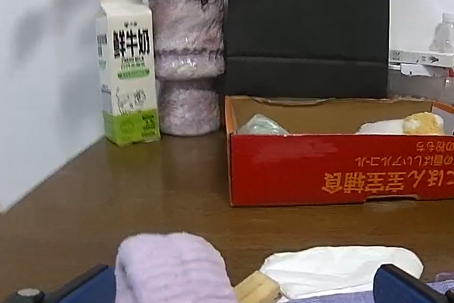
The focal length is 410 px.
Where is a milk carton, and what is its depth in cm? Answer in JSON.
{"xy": [125, 30], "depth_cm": 55.6}
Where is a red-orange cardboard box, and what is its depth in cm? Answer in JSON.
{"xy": [323, 165], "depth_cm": 37.0}
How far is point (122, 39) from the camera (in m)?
0.556
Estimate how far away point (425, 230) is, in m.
0.331
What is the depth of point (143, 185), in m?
0.440
